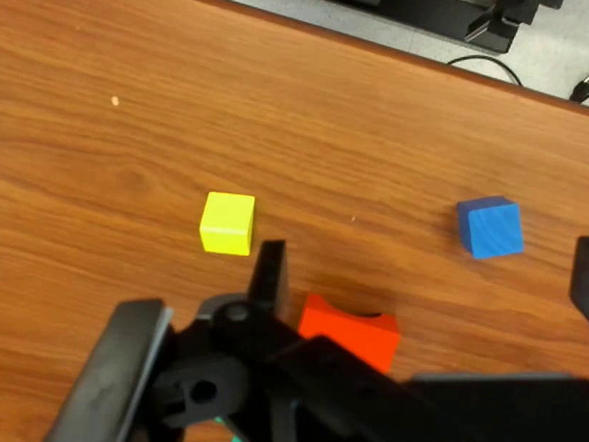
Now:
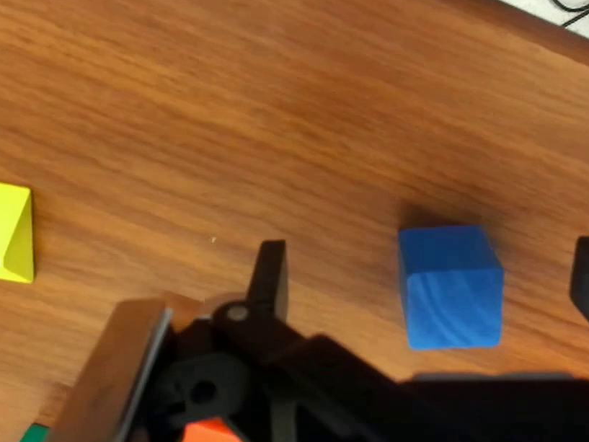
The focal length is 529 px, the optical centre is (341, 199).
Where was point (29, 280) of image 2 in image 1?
[247, 253]
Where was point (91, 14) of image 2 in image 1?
[294, 101]
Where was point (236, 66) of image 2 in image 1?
[366, 120]
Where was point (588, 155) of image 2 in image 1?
[553, 149]
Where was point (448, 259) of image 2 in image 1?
[488, 202]
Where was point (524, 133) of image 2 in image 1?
[517, 141]
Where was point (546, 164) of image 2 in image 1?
[532, 157]
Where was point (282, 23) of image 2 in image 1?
[389, 96]
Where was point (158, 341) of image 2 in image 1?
on the gripper
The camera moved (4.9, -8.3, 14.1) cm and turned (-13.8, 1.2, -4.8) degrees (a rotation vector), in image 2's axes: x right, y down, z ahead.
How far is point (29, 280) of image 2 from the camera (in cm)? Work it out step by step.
In image 1: (247, 253)
Lens distortion: small
Corrected for the turn = (247, 253) rotated by (13.8, -1.2, 4.8) degrees = (236, 116)
Shift in x = 236 - 29 = 207 px
Pixels from centre = 236 - 341 = -105 px
Depth = (focal length * move right - pixels from centre * move ahead) / shift = (529 * 4.9 - (-105) * 14.1) / 207 = (2592.1 - (-1480.5)) / 207 = 4072.6 / 207 = 19.7 cm
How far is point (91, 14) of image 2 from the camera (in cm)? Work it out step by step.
In image 1: (294, 101)
Lens distortion: small
Corrected for the turn = (294, 101) rotated by (13.8, -1.2, 4.8) degrees = (293, -45)
Shift in x = 293 - 91 = 202 px
Pixels from centre = 293 - 341 = -48 px
Depth = (focal length * move right - pixels from centre * move ahead) / shift = (529 * 4.9 - (-48) * 14.1) / 202 = (2592.1 - (-676.8)) / 202 = 3268.9 / 202 = 16.2 cm
